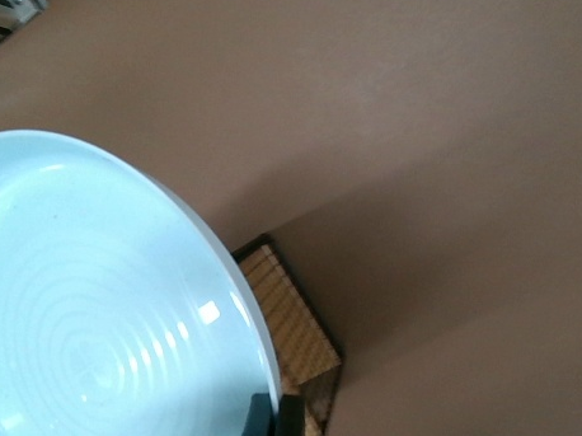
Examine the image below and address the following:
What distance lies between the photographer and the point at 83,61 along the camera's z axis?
0.535m

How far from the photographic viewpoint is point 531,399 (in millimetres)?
490

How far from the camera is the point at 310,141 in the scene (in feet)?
1.632

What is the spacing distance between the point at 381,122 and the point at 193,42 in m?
0.205

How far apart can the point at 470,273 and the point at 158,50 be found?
1.279 feet

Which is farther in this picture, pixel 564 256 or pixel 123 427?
pixel 564 256

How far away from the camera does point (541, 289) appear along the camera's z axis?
0.472m

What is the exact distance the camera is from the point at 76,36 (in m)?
0.532

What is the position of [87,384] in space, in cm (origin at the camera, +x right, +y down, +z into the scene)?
(-8.4, 6.9, 20.3)

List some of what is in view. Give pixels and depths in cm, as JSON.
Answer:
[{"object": "plate", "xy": [80, 336], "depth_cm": 19.9}]

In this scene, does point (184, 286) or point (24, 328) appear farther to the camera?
point (24, 328)

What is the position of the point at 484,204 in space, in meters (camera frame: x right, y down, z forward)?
(0.189, -0.013, 0.471)

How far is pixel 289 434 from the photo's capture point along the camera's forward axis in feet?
0.425

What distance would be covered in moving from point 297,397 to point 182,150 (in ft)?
1.351

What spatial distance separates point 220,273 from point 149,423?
0.074m

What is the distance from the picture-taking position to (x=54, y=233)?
0.191 metres

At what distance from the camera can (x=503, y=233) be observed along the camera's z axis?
47.1cm
